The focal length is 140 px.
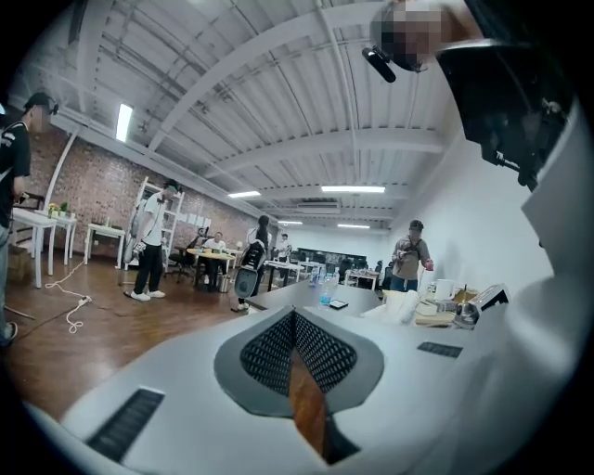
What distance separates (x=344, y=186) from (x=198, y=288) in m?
3.385

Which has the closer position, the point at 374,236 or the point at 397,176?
the point at 397,176

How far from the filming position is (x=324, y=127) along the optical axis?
178.9cm

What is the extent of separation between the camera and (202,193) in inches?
145.99

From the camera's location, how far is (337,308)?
735 mm

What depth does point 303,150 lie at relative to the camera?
6.741 ft

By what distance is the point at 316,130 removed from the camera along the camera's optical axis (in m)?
1.874

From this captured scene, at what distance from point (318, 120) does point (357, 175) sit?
1607mm

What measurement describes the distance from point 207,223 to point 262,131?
10.614 ft

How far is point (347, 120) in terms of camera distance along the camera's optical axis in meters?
1.563

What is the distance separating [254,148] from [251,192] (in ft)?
3.675

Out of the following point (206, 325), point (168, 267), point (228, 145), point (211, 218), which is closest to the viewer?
point (206, 325)

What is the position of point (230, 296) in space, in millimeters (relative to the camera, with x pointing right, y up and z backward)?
(-1248, -1137, -2411)

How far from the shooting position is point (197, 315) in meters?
1.440

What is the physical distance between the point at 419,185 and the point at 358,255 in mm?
2688

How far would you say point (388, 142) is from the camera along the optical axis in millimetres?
1474

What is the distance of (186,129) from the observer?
185.3cm

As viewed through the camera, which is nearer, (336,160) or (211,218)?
(336,160)

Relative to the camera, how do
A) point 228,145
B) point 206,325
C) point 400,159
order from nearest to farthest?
1. point 206,325
2. point 400,159
3. point 228,145

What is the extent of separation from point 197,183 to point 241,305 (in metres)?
3.597

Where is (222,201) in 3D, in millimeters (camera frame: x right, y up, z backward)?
(-2461, 1170, -4283)

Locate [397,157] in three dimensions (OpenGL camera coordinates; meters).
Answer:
(1.796, 1.414, -1.969)

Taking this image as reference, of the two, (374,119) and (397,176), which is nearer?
(374,119)
